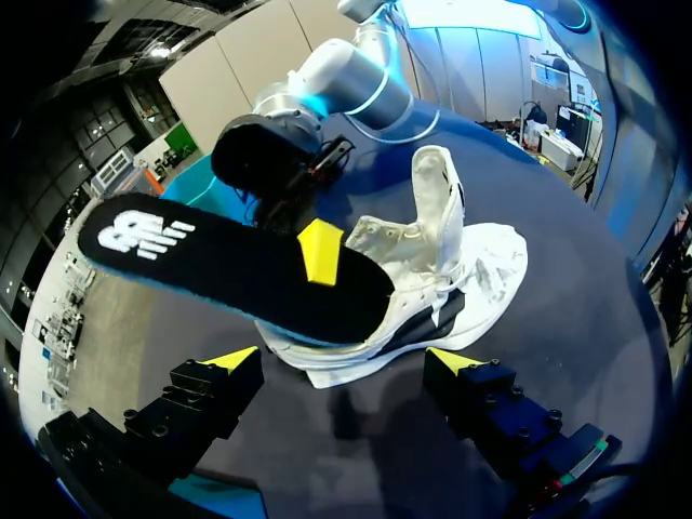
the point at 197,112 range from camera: 167.3 cm
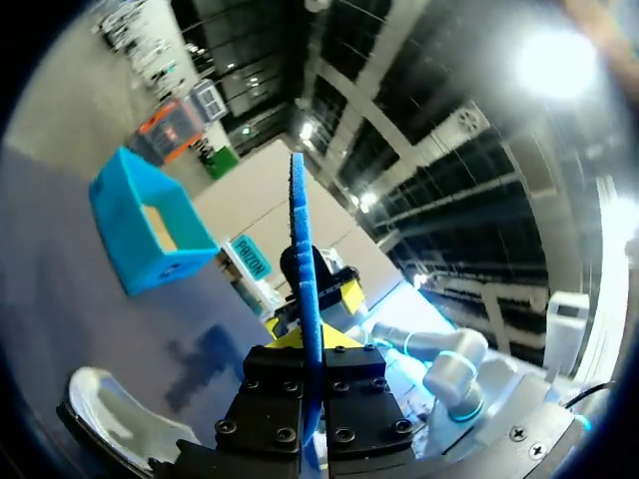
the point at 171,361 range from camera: 29.2 cm
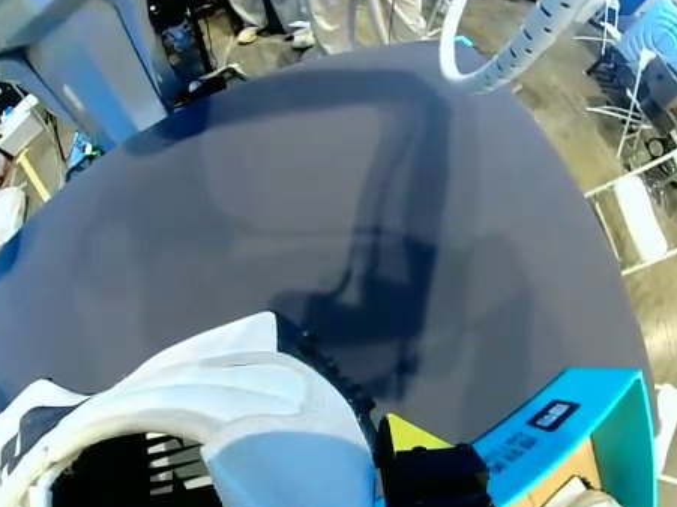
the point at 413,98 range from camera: 47.7 cm
